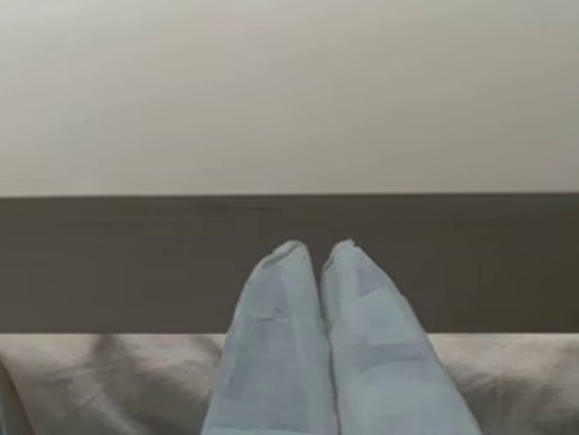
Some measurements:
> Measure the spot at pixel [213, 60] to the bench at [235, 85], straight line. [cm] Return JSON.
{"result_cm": 2.1}
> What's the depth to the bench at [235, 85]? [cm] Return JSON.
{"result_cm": 41.4}
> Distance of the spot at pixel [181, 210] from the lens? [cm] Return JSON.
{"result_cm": 37.4}
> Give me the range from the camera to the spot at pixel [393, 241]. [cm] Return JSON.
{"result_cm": 38.3}
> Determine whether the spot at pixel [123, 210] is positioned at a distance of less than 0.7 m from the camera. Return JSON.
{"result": true}
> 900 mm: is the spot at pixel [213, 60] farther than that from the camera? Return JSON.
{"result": false}
